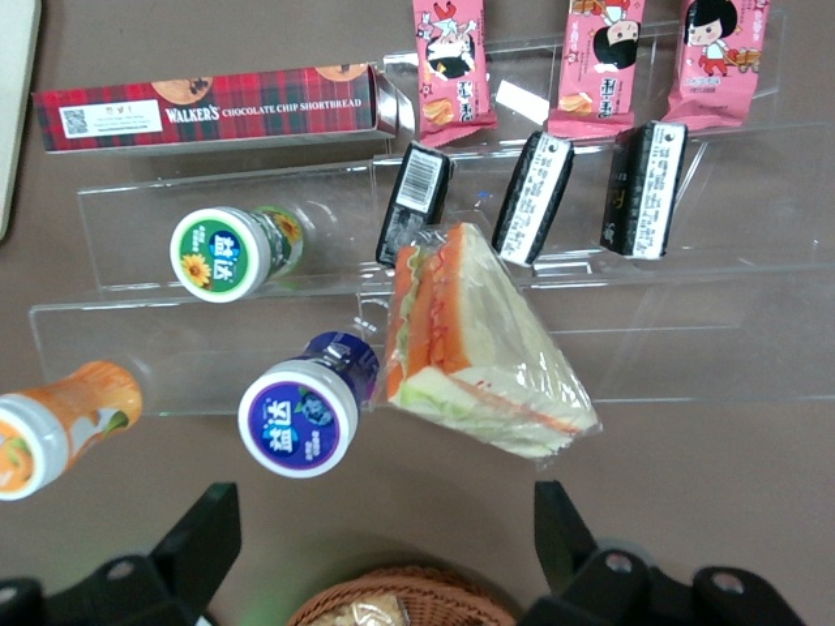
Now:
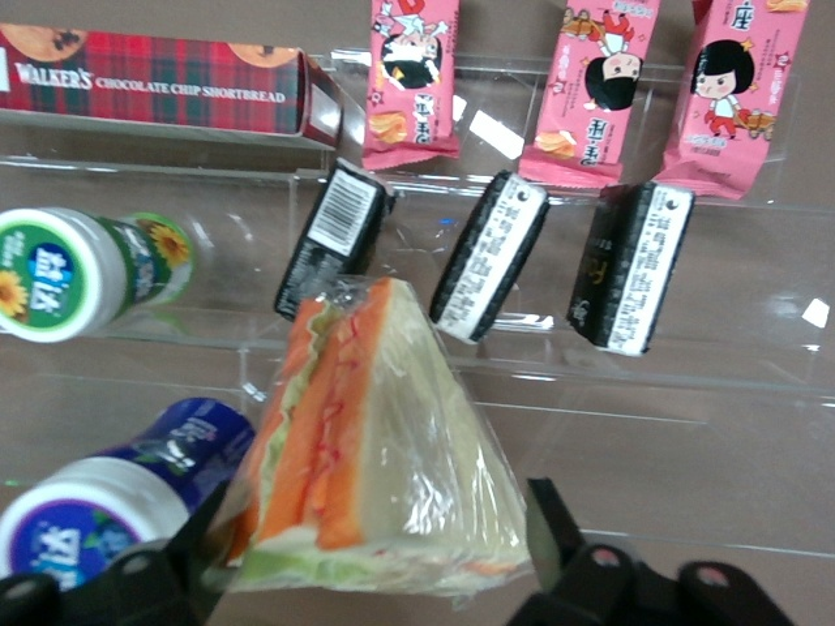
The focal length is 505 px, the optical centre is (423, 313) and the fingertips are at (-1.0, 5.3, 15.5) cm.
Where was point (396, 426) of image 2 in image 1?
[482, 315]
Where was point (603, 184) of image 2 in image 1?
[618, 131]
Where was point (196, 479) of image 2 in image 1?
[349, 374]
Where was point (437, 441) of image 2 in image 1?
[510, 327]
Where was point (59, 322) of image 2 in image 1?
[233, 286]
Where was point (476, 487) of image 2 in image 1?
[542, 361]
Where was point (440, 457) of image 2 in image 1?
[513, 336]
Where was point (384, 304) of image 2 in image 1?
[460, 240]
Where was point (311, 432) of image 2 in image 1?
[424, 323]
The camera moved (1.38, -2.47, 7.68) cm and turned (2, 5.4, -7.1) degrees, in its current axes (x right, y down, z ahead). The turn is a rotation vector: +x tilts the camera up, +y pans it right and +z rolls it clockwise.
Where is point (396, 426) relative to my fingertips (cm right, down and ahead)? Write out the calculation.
Match in image 1: (482, 315)
Lens distortion: small
Corrected for the turn = (482, 315) rotated by (-2, -5.4, 7.1) degrees = (433, 337)
Disparity in y = 337 - 426 = -89 px
Pixels from centre = 337 - 313 = 24 px
Depth = (focal length × move down - pixels from centre × move ahead) / disparity = (505 × (-2.47) - 24 × 7.68) / (-89) = (-1247.35 - 184.32) / (-89) = -1431.67 / (-89) = 16.1 cm
Right of the camera = (x - centre x) × depth / focal length = (396 - 423) × 16.1 / 505 = -0.9 cm
Down from the camera = (y - centre y) × depth / focal length = (426 - 313) × 16.1 / 505 = 3.6 cm
From the fingertips = (right, down, depth) - fingertips = (-0.9, 3.6, 16.1) - (-1.0, 5.3, 15.5) = (0.1, -1.7, 0.6) cm
Would the fingertips close on that exact spot? maybe
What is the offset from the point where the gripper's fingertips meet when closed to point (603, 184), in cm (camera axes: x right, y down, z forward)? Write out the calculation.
Match in image 1: (618, 131)
Lens distortion: small, but the point shifts too little to triangulate reliably
Depth ≈ 29.1 cm
Right of the camera = (x - centre x) × depth / focal length = (603 - 423) × 29.1 / 505 = 10.4 cm
Down from the camera = (y - centre y) × depth / focal length = (184 - 313) × 29.1 / 505 = -7.4 cm
From the fingertips = (right, down, depth) - fingertips = (10.4, -7.4, 29.1) - (-1.0, 5.3, 15.5) = (11.4, -12.7, 13.6) cm
Would the fingertips close on that exact spot? no
